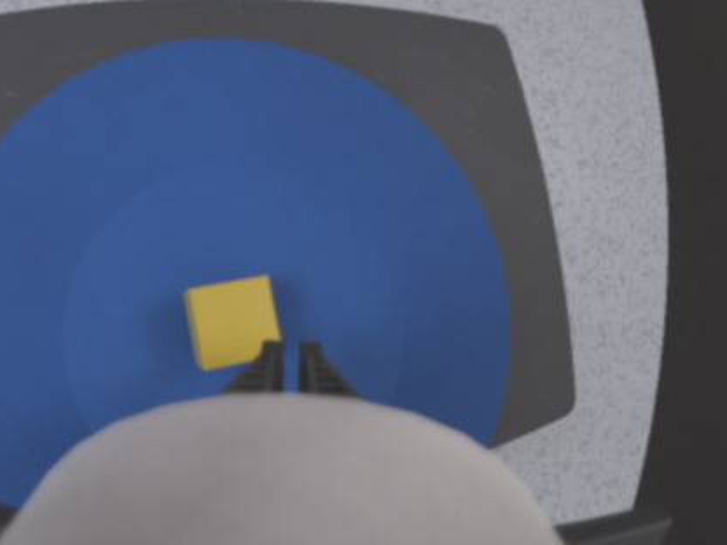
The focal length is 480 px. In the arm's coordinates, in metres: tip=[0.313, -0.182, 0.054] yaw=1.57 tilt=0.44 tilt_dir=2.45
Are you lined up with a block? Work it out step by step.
Block: at (231, 320)
Where the gripper would land: (269, 354)
Gap right in the image ≈ -0.015 m
Gap up in the image ≈ 0.012 m
Image right, in the arm's axes = (cos(yaw), sin(yaw)) = (cos(1.57), sin(1.57)) = (0.001, 1.000)
Image up, in the arm's axes = (-sin(yaw), cos(yaw)) = (-1.000, 0.001)
Move = gap right × image right + gap up × image up = -0.015 × (0.001, 1.000) + 0.012 × (-1.000, 0.001) = (-0.012, -0.015) m
New position = tip + move = (0.313, -0.182) + (-0.012, -0.015) = (0.301, -0.197) m
Length of the move = √((-0.012)² + (-0.015)²) = 0.019 m
Lined up (within 0.02 m)? 0.019 < 0.02, so yes
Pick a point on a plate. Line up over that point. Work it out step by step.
Plate: at (194, 208)
Where the gripper would land: (269, 354)
Gap right in the image ≈ -0.028 m
Gap up in the image ≈ 0.059 m
Image right, in the arm's axes = (cos(yaw), sin(yaw)) = (cos(1.57), sin(1.57)) = (0.001, 1.000)
Image up, in the arm's axes = (-sin(yaw), cos(yaw)) = (-1.000, 0.001)
Move = gap right × image right + gap up × image up = -0.028 × (0.001, 1.000) + 0.059 × (-1.000, 0.001) = (-0.059, -0.028) m
New position = tip + move = (0.313, -0.182) + (-0.059, -0.028) = (0.254, -0.210) m
Length of the move = √((-0.059)² + (-0.028)²) = 0.065 m
Lined up before the move (within 0.02 m)? 0.065 ≥ 0.02, so no
